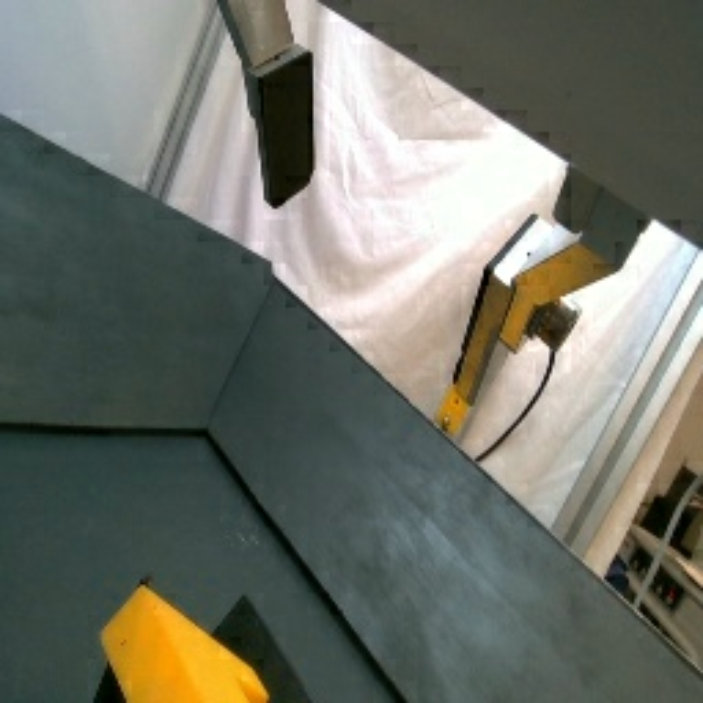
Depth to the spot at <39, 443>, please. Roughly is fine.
Somewhere near 36cm.
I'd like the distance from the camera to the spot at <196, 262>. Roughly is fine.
Its depth is about 54cm.
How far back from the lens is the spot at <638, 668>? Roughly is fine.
38cm, roughly.
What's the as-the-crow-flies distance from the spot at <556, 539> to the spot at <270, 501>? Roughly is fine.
About 31cm apart.
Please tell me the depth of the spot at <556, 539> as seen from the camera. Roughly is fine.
Its depth is about 45cm.
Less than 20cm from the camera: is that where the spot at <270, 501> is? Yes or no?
No
